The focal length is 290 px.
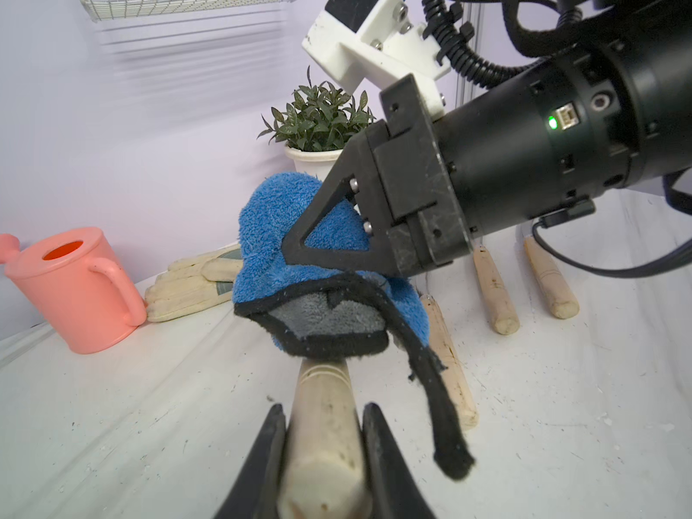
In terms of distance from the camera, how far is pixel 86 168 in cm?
39.2

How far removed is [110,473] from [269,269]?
233 millimetres

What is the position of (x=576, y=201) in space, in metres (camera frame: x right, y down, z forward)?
(0.090, -0.021, 0.120)

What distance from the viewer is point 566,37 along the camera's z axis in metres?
0.112

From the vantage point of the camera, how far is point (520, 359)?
28.4cm

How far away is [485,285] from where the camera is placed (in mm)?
341

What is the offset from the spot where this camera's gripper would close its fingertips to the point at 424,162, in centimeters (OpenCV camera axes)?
(3.3, -8.1, 0.7)

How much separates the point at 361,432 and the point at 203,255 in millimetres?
459

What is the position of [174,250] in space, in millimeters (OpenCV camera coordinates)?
(-305, -16, 501)

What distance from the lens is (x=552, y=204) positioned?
0.392 ft

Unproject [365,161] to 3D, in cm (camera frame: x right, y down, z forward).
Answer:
(0.8, -4.2, 13.5)

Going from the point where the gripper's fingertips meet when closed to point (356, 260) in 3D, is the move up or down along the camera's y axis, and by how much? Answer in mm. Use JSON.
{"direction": "up", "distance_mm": 49}

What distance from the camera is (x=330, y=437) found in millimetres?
72

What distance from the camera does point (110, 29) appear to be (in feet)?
1.158

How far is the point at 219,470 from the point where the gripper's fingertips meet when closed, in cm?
20.0

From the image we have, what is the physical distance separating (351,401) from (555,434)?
0.224 meters

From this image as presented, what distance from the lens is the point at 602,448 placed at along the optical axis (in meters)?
0.222

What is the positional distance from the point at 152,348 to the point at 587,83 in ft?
1.400

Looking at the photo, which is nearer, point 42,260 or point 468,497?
point 468,497

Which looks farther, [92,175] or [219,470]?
[92,175]

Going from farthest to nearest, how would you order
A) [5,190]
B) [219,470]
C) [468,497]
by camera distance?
[5,190], [219,470], [468,497]

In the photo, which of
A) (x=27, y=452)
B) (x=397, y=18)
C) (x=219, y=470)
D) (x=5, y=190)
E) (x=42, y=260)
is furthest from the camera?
(x=5, y=190)

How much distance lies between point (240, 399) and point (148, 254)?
338 mm

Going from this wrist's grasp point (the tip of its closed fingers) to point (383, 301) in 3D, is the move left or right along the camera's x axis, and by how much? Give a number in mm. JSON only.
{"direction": "right", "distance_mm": 23}

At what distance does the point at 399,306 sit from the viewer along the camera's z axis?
0.146m

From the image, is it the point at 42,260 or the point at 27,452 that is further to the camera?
the point at 42,260

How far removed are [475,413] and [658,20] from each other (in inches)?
8.72
